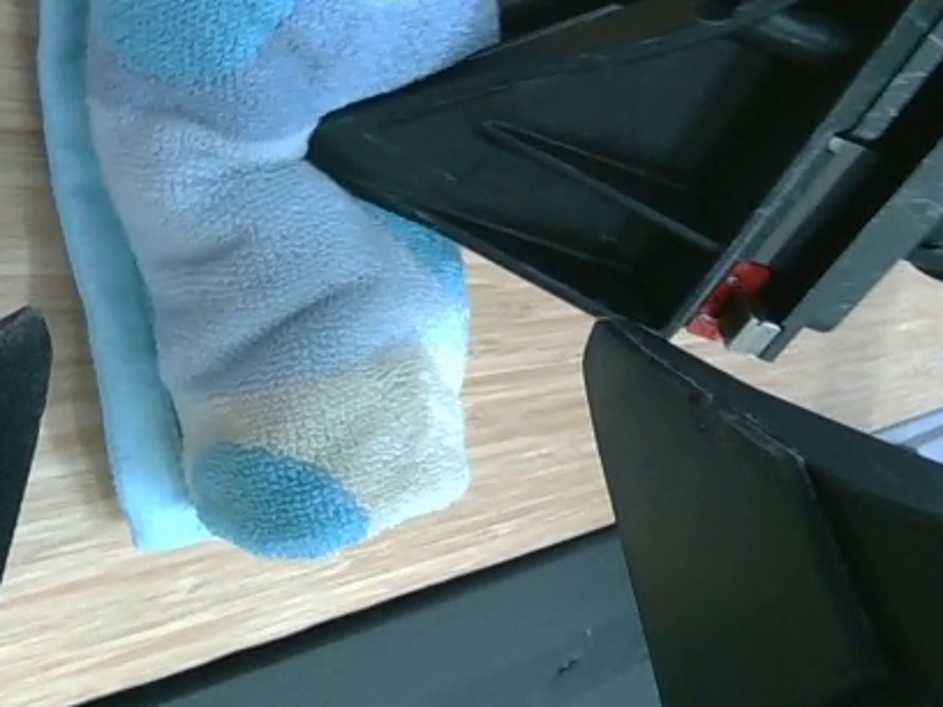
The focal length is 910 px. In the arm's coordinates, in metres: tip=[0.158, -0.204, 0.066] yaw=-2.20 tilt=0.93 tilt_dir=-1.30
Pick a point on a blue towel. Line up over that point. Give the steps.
Blue towel: pixel (280, 326)
Going straight down, the gripper lands at: (281, 322)
Gap right in the image ≈ 0.001 m
Gap up in the image ≈ -0.001 m
Image right, in the arm's axes = (cos(yaw), sin(yaw)) = (cos(-2.20), sin(-2.20)) = (-0.589, -0.808)
Image up, in the arm's axes = (-sin(yaw), cos(yaw)) = (0.808, -0.589)
Move = gap right · image right + gap up · image up = 0.001 · (-0.589, -0.808) + (-0.001) · (0.808, -0.589) = (-0.001, 0.000) m
Goal = tip + move = (0.158, -0.204) + (-0.001, 0.000) = (0.157, -0.204) m
Distance to move = √((-0.001)² + 0.000²) = 0.001 m
Lined up before the move (within 0.02 m)? 0.001 < 0.02, so yes
